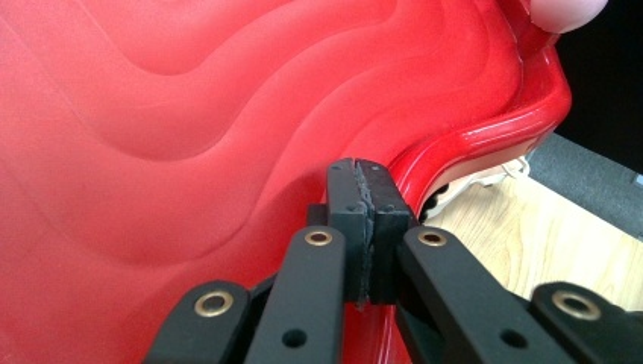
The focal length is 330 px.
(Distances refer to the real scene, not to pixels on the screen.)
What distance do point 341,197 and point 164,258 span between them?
0.053 m

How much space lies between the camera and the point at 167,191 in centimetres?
9.4

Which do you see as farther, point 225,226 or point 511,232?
point 511,232

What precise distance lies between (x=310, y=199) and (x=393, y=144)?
5.0 cm

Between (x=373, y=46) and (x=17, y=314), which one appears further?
(x=373, y=46)

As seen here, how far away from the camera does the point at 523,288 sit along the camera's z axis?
1.405 feet

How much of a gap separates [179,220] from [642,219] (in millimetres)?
1768

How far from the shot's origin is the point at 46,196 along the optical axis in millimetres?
81

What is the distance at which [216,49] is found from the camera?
110 millimetres

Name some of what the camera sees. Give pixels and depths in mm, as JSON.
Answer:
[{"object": "glossy lip", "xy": [469, 143], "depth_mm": 127}]

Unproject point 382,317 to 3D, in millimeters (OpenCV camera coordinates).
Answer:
(16, 36, 88)

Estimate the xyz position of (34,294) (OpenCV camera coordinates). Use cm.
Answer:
(-6.9, 2.7, 7.8)

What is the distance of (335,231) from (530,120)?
0.112 metres

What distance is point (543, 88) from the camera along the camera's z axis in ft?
0.512

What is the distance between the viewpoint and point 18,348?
7.7 centimetres

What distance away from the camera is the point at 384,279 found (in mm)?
83

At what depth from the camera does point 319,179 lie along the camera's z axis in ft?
0.352

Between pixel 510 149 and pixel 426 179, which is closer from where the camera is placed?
pixel 426 179
